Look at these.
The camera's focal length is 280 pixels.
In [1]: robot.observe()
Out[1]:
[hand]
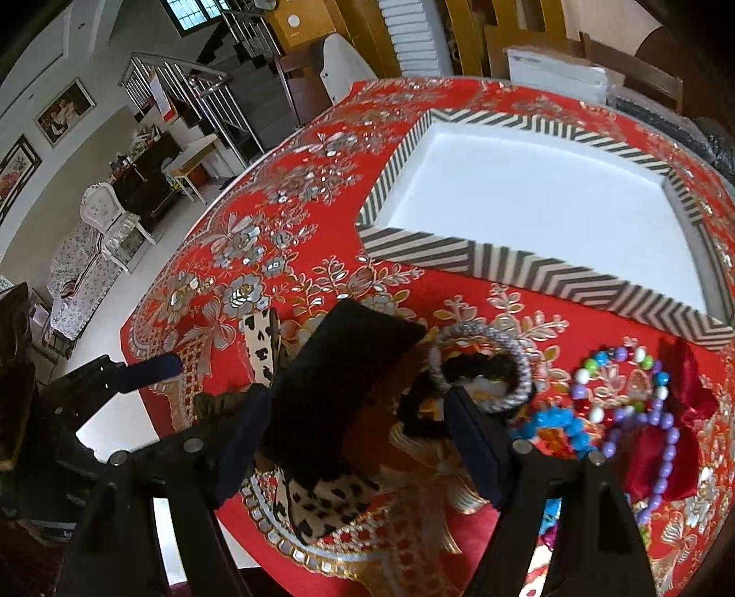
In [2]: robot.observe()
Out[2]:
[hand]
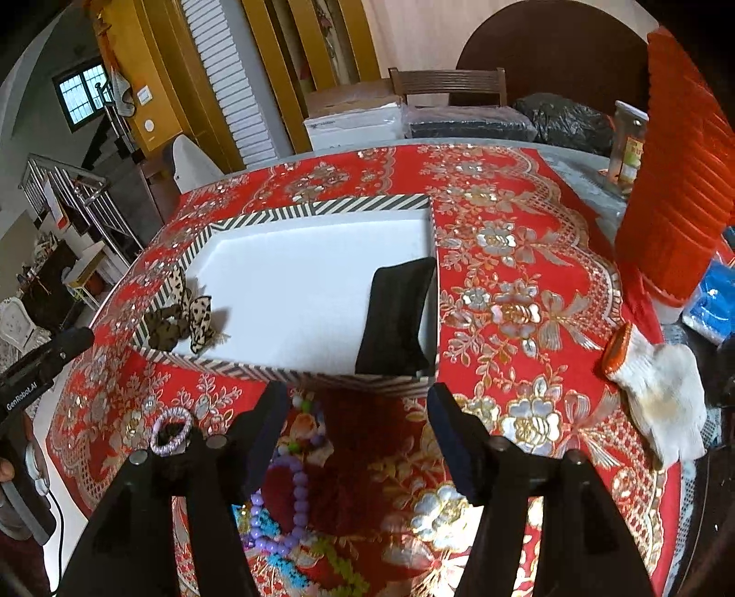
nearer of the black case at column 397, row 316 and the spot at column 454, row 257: The black case at column 397, row 316.
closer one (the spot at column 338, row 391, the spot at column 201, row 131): The spot at column 338, row 391.
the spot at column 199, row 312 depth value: 25.1 centimetres.
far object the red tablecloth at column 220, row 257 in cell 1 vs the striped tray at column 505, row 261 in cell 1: The red tablecloth.
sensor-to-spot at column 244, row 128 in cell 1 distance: 184.7 centimetres.
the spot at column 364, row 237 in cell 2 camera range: 32.4 centimetres.
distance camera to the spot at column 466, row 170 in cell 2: 40.2 centimetres.
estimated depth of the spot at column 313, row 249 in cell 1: 24.6 centimetres.
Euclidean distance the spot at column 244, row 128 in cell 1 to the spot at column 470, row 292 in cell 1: 247.7 centimetres.
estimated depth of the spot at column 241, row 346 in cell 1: 21.4 centimetres.
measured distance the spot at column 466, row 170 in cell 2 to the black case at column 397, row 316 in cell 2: 35.5 centimetres.
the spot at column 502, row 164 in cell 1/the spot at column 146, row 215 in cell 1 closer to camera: The spot at column 502, row 164 in cell 1.
